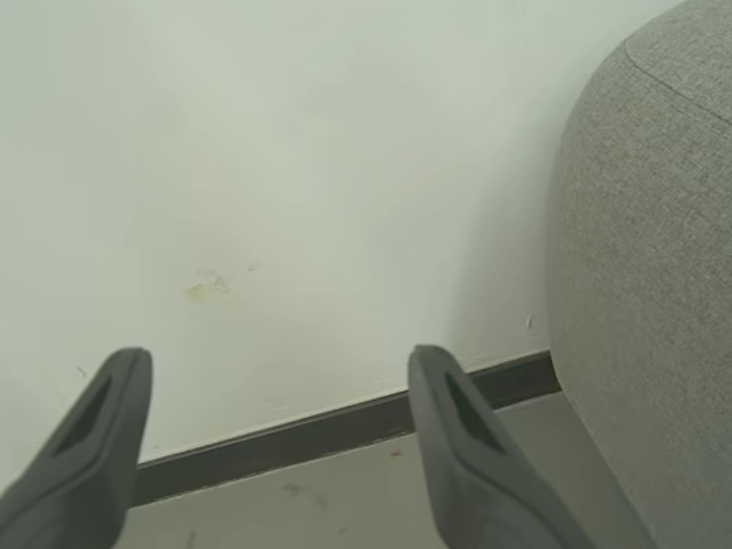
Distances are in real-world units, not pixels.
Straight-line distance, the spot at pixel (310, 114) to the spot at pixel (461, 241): 14.5 cm.
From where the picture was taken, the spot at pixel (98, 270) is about 46.7 cm away.
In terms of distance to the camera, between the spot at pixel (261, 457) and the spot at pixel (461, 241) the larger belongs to the spot at pixel (261, 457).
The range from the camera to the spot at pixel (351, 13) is 40.1 cm.
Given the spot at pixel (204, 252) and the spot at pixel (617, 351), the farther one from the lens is the spot at pixel (204, 252).
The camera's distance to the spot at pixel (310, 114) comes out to 42.9 cm.
